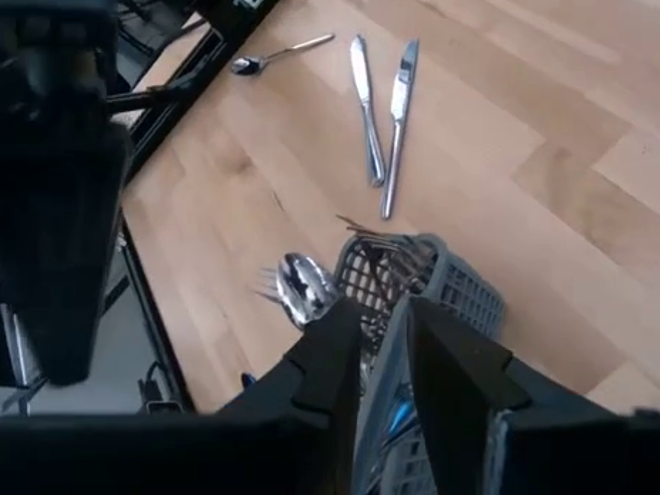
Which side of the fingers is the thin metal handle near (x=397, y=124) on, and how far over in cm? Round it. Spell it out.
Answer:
right five centimetres
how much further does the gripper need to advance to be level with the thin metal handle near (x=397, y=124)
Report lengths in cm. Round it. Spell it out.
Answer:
forty-two centimetres
